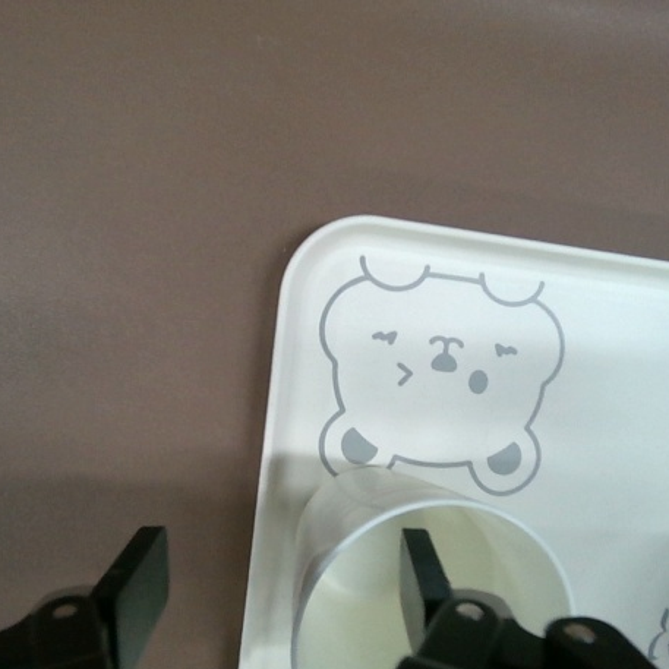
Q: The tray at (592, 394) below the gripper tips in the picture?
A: Nope.
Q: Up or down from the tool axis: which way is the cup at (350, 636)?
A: down
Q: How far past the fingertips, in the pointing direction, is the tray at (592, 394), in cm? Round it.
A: 8
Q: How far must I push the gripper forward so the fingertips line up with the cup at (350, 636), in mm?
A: 32
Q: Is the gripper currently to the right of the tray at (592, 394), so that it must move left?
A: Nope.
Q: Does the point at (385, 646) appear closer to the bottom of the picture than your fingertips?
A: Yep.
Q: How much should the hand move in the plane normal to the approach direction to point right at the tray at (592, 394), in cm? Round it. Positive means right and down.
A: [12, -4]
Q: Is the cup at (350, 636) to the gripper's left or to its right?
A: right
